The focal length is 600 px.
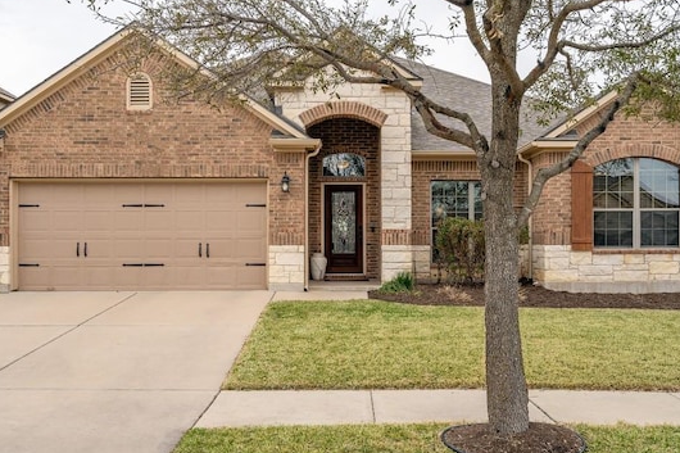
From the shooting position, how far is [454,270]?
1340cm

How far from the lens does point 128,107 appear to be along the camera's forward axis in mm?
12271

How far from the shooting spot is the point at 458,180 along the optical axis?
14500 millimetres

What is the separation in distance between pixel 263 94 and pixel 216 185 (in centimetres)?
256

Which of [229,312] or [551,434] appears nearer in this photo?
[551,434]

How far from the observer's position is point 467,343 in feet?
27.0

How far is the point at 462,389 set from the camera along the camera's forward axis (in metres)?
6.32

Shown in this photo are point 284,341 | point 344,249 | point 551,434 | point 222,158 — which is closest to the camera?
point 551,434

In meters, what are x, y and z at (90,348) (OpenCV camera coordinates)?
(-3.32, 1.62, 8.07)

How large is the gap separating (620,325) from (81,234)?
10.4 metres

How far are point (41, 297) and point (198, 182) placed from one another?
3.76 meters

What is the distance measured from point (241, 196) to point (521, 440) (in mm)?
9024

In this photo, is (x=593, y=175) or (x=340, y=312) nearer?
(x=340, y=312)

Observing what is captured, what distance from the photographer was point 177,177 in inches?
487

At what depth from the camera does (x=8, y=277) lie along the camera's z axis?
12.3m

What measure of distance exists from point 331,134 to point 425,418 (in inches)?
411

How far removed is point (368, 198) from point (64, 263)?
7.06 meters

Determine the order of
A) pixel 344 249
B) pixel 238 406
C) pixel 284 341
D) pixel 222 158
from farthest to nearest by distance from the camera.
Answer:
pixel 344 249, pixel 222 158, pixel 284 341, pixel 238 406

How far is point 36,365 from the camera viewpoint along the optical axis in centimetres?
729

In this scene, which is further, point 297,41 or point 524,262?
point 524,262

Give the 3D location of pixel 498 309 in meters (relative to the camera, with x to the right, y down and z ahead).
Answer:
(1.24, 0.65, 4.70)

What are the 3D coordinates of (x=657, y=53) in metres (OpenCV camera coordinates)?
(2.86, -1.56, 5.39)

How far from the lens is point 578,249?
512 inches
